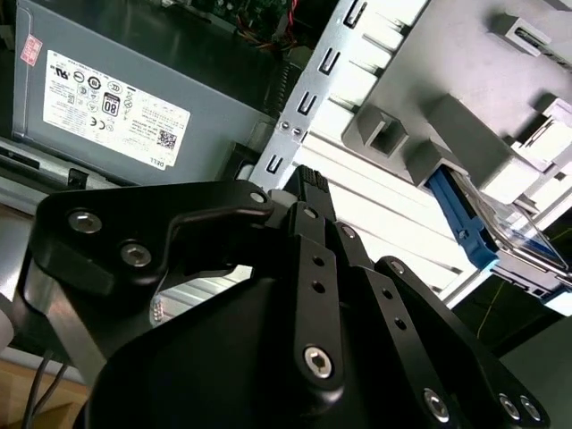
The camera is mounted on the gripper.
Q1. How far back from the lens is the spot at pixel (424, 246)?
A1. The spot at pixel (424, 246) is at a depth of 44.0 cm.

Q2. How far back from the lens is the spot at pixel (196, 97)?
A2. The spot at pixel (196, 97) is at a depth of 19.1 cm.

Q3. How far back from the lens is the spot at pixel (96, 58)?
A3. The spot at pixel (96, 58) is at a depth of 18.2 cm.

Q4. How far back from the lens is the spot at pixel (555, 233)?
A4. The spot at pixel (555, 233) is at a depth of 138.5 cm.

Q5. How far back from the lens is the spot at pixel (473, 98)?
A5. The spot at pixel (473, 98) is at a depth of 33.0 cm.

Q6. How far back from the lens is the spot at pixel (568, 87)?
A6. The spot at pixel (568, 87) is at a depth of 31.7 cm.

